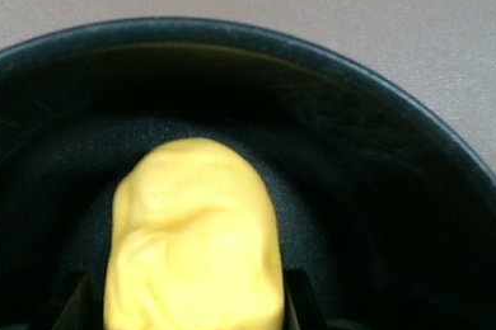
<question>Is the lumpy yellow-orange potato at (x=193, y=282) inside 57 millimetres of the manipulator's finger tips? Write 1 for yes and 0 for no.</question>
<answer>1</answer>
